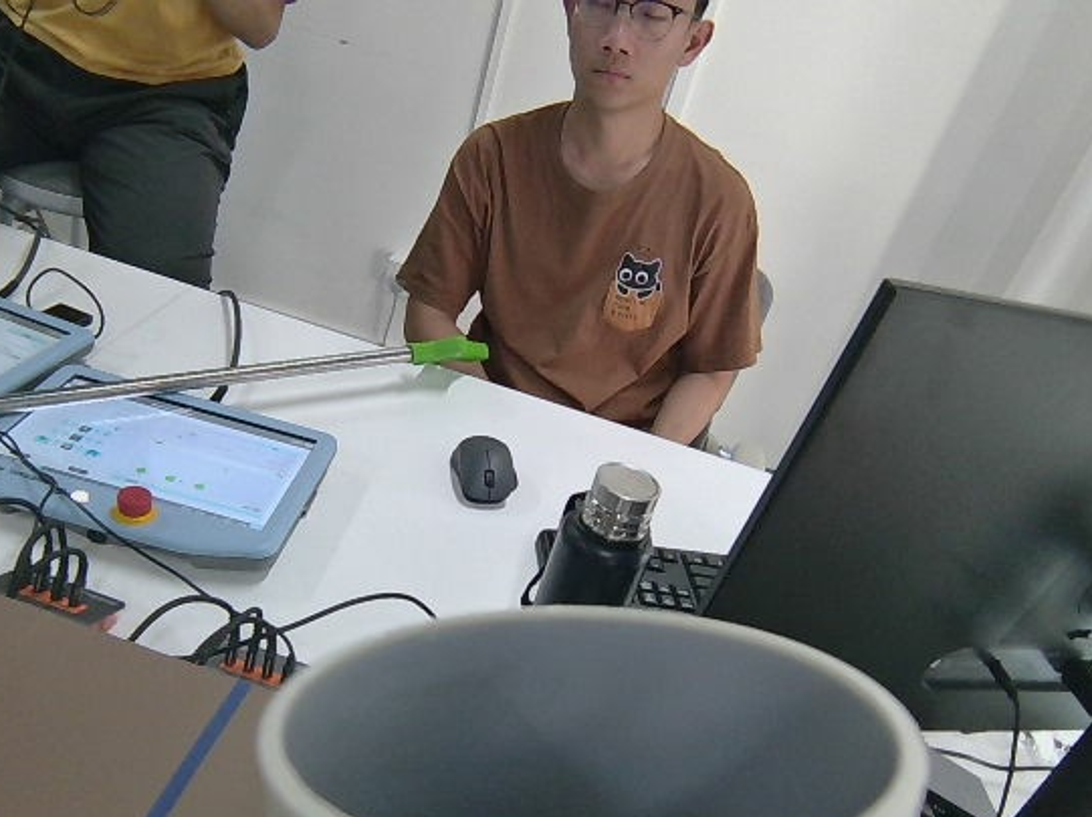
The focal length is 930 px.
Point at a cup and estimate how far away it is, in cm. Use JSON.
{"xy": [558, 785], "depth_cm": 15.8}
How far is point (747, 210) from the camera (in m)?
1.333
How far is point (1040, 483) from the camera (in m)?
0.519
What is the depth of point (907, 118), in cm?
208.1
